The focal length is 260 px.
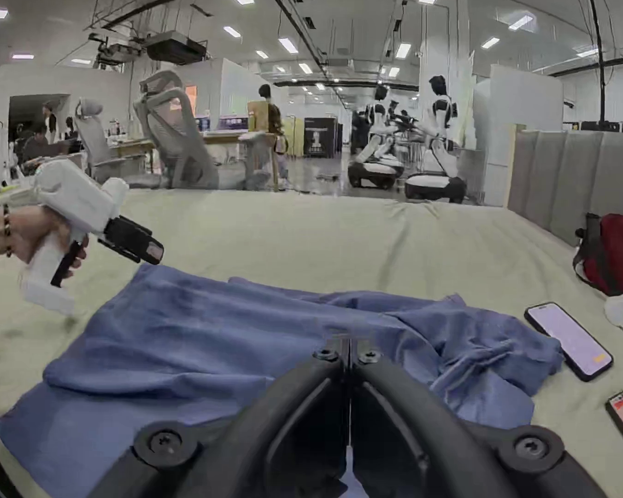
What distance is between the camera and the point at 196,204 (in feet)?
3.01

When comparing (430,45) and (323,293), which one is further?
(430,45)

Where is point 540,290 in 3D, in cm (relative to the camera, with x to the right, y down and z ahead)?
(41.6, 9.1, 35.5)

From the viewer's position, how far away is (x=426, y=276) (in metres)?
0.44

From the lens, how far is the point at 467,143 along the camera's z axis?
108.91 inches

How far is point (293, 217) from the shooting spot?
0.77 m

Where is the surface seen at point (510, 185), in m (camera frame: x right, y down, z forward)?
(0.805, -0.246, 0.835)

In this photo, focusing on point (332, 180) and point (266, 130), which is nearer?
point (266, 130)

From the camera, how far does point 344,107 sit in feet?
20.84

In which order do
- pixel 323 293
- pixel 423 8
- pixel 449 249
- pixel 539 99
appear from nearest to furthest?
1. pixel 323 293
2. pixel 449 249
3. pixel 539 99
4. pixel 423 8

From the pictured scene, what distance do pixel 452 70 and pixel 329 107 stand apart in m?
3.46

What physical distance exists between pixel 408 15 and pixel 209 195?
21.972ft

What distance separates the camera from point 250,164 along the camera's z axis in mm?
1326

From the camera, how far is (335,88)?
6.25 metres

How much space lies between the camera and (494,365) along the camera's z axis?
20.9cm

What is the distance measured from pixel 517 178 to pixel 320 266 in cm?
88.4

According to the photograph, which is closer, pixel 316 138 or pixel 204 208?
pixel 204 208

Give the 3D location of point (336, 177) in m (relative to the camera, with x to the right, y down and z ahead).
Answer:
(0.407, -1.192, 4.270)

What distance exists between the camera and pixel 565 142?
0.48 m

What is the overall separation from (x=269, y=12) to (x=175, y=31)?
236.1 centimetres

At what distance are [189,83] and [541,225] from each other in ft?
25.30

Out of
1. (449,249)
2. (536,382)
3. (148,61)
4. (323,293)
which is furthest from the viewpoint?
(148,61)

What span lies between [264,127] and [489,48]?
6821 mm
